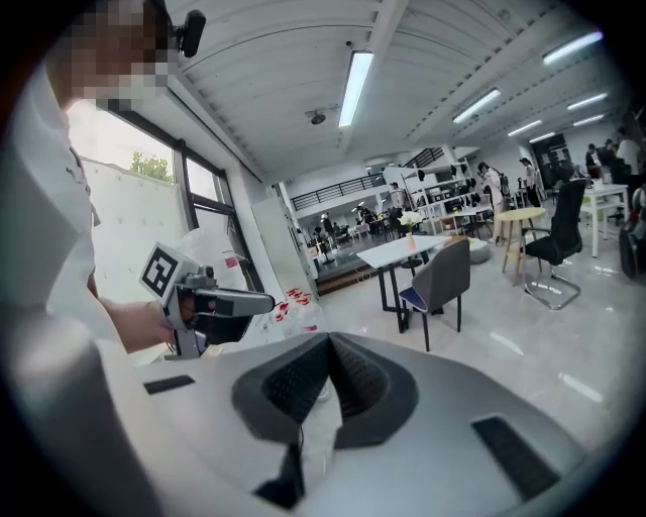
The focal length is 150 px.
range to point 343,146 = 2.77 metres
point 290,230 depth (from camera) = 2.13 metres
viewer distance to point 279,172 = 3.07 metres
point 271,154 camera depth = 2.48 metres
